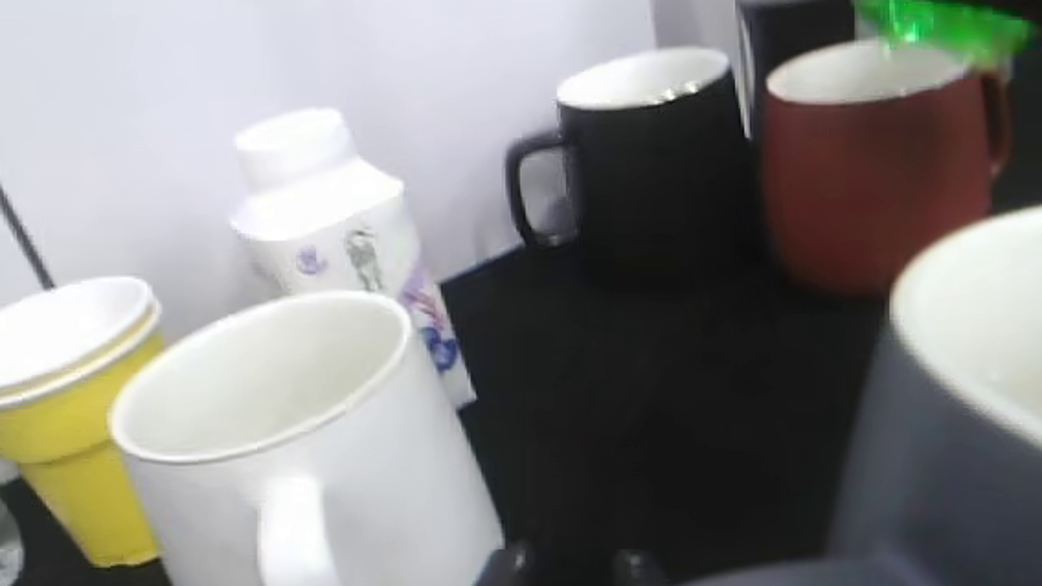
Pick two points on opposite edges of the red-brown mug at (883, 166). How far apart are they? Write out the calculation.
True size ≈ 9.4 cm
Endpoints: (761, 166), (1002, 166)
Apparent size = 1002 − 761 = 241 px
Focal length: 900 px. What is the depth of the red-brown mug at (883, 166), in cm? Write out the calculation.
Distance = focal length × true size / apparent size = 900 × 9.4 / 241 = 35.1 cm
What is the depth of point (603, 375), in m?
0.358
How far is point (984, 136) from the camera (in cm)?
34.7
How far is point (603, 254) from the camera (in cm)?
42.4
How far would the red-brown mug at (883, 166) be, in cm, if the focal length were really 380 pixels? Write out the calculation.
Distance = focal length × true size / apparent size = 380 × 9.4 / 241 = 14.8 cm
